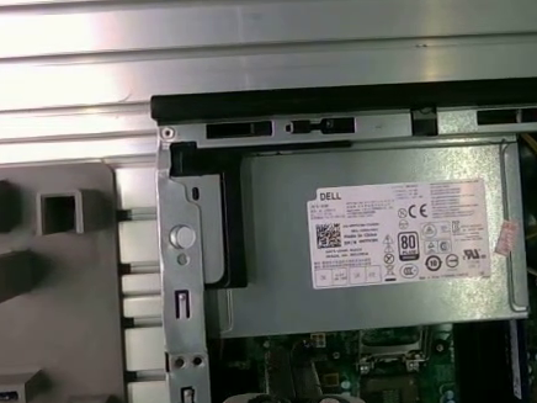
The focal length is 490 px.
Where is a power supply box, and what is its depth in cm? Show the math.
Pixel: (383, 233)
Edges: (245, 245), (508, 227)
Size in pixels = sqrt((508 - 245)^2 + (245 - 227)^2) = 264 px
Real size ≈ 11.3 cm
Distance from the camera = focal length * real size / size in pixels = 490 * 11.3 / 264 = 21.0 cm
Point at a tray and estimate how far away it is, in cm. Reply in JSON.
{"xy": [89, 333], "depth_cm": 35.6}
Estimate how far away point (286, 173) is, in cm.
20.8
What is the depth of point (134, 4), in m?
0.369
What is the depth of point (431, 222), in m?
0.209
